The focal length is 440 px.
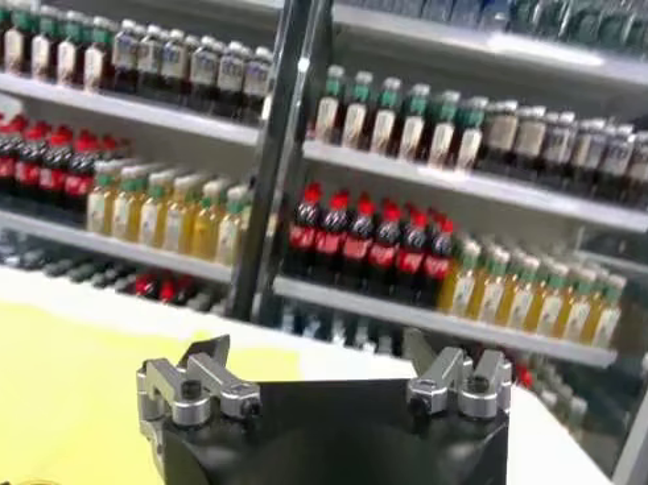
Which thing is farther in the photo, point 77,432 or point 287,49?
point 287,49

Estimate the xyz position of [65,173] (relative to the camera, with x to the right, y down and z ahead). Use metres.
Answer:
(-0.531, -0.142, 0.877)

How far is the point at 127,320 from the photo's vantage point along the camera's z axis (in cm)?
46.3

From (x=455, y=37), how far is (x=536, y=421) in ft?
2.261

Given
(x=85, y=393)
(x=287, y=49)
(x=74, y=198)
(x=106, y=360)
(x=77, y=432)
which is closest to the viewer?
(x=77, y=432)

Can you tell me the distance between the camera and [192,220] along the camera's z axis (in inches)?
34.05

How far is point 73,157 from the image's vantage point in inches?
34.62

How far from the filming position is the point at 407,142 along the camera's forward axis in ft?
2.840

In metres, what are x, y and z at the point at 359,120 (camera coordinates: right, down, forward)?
(0.068, -0.236, 0.853)

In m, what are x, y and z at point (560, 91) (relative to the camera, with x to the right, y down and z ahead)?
(0.514, -0.329, 0.969)

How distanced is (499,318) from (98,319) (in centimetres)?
74.7

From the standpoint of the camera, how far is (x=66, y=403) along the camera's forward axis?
0.331 m

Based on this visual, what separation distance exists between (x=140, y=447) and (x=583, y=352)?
0.884 m

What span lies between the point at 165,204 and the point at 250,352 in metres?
0.507

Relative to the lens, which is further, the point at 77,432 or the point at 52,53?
the point at 52,53

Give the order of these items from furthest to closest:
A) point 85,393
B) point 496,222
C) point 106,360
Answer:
point 496,222 → point 106,360 → point 85,393

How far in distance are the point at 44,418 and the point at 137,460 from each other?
82 millimetres

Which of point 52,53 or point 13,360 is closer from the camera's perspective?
point 13,360

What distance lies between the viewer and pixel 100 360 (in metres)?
0.391

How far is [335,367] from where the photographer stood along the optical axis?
470mm

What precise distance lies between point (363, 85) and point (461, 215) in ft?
1.327

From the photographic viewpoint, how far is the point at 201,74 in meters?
0.857

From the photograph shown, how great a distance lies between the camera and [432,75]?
3.364ft
